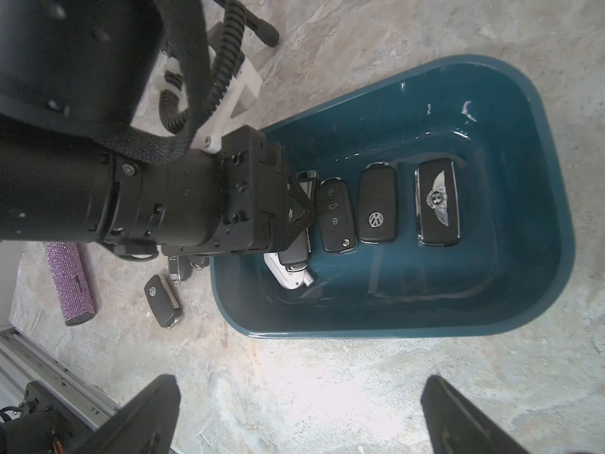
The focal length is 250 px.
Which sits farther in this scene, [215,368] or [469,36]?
[215,368]

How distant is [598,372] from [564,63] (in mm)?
208

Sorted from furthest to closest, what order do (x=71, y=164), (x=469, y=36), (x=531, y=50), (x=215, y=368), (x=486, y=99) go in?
(x=215, y=368) > (x=469, y=36) > (x=531, y=50) > (x=486, y=99) > (x=71, y=164)

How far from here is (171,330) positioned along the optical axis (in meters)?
0.334

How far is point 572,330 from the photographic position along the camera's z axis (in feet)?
0.582

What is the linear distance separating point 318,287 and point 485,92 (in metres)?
0.195

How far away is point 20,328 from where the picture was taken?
1.666 ft

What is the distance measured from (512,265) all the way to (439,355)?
0.284ft

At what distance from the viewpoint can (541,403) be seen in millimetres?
178

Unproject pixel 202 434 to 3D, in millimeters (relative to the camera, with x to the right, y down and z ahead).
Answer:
(-119, 229, 291)

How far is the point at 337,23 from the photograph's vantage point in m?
0.290

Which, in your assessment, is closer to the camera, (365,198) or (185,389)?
(365,198)

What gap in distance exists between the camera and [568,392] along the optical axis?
17.4cm

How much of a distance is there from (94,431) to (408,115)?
0.565 meters

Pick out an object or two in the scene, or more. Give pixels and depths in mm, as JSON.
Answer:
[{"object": "storage box", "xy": [550, 196], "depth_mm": 139}]

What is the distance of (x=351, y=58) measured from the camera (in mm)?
278

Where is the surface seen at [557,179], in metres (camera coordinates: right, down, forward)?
(0.136, -0.023, 0.138)

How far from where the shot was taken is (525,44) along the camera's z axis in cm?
21.3
